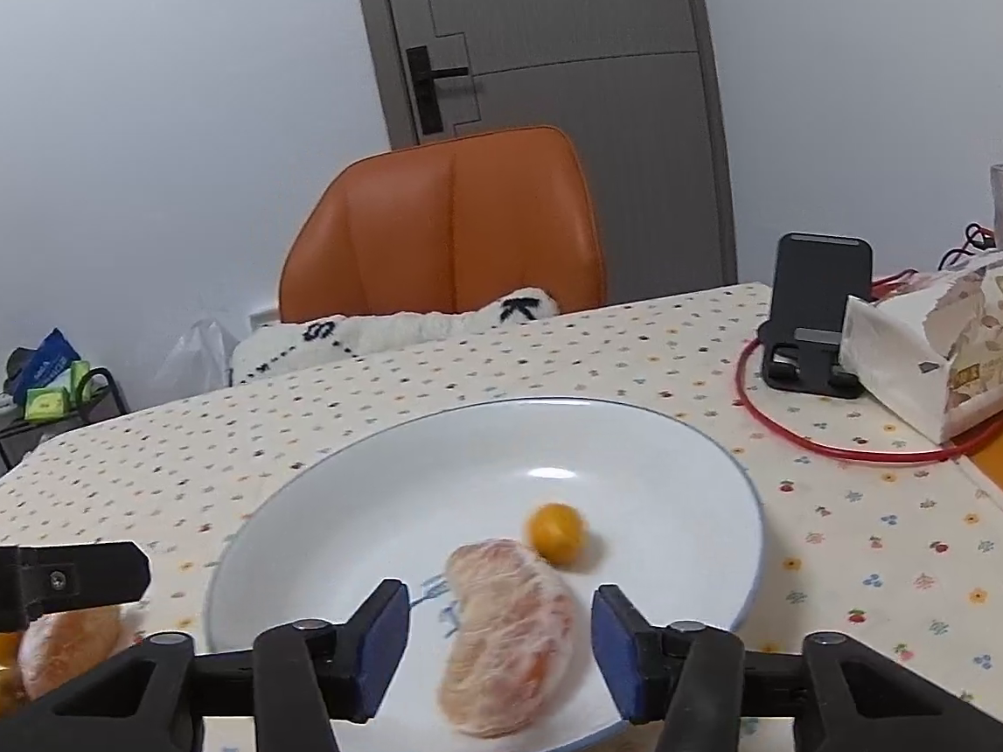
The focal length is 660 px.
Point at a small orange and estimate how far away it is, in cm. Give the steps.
Pixel: (555, 532)
Opposite edges: (535, 510), (582, 558)
Size in pixels = √((582 - 535)² + (558 - 510)²) = 67 px
Physical size ≈ 2.8 cm
Depth = focal length · physical size / size in pixels = 660 · 2.8 / 67 = 27.6 cm
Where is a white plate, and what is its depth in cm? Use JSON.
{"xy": [654, 441], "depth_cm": 28.0}
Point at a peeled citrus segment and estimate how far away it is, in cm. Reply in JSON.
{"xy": [510, 646], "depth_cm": 20.3}
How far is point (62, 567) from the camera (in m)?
0.15
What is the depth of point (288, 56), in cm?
144.5
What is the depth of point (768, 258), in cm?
153.9
